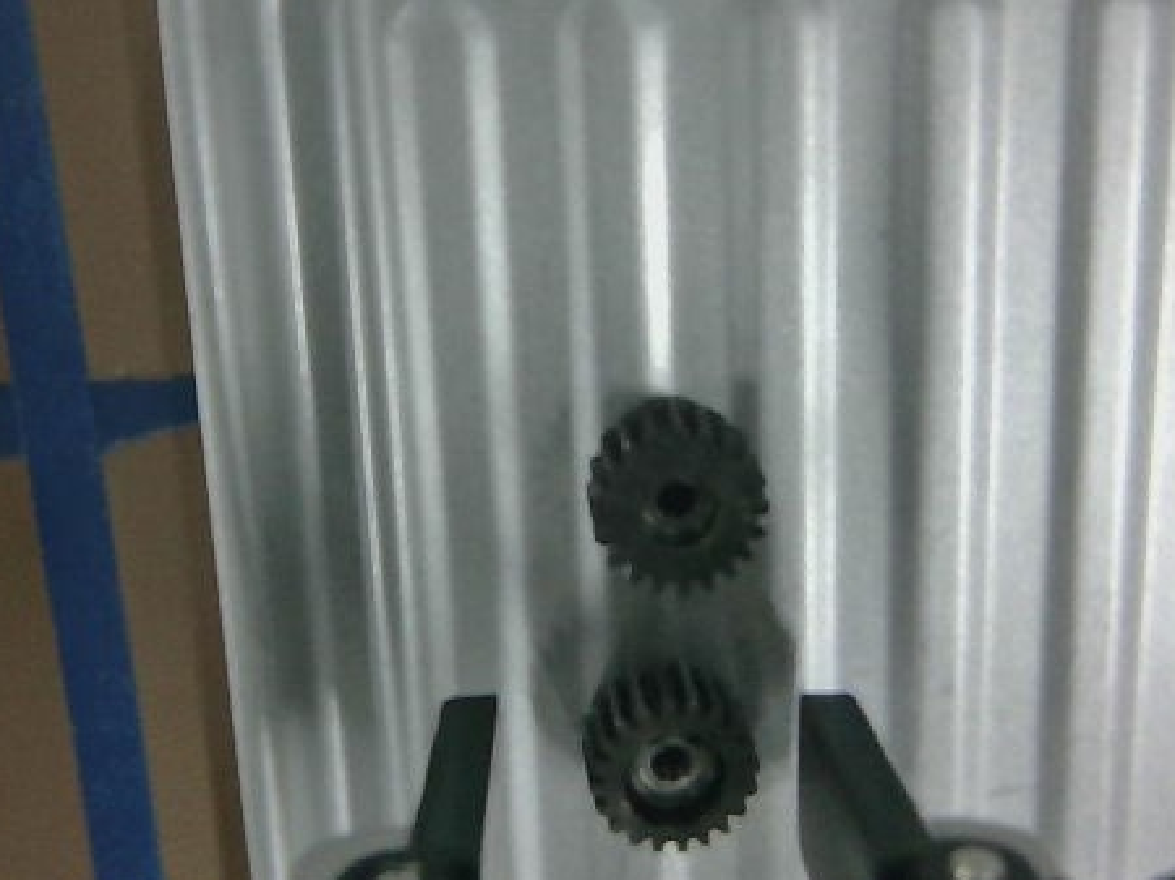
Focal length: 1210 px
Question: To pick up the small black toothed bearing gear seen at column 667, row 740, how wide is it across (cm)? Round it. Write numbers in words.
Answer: Two centimetres.

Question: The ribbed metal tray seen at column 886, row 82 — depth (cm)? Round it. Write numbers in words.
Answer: Fifteen centimetres.

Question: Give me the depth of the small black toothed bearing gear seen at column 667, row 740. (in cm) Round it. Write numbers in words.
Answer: Sixteen centimetres.

